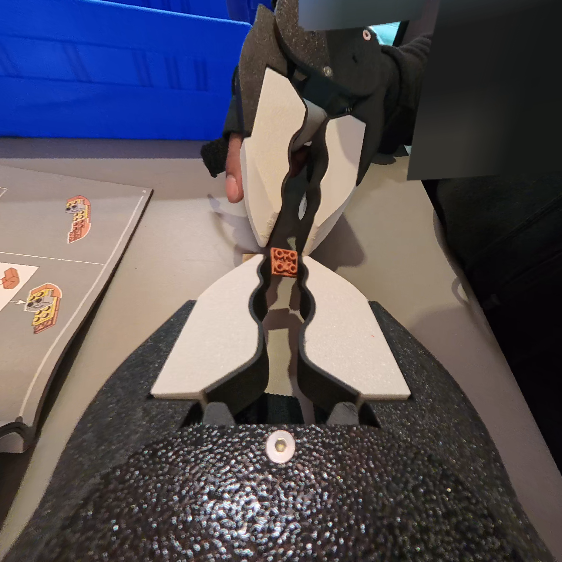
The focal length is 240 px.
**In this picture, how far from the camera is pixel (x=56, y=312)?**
5.9in

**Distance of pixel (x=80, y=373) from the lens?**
5.6in

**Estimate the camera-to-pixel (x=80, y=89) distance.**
8.2in

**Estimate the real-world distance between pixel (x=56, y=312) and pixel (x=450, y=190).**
13.6in

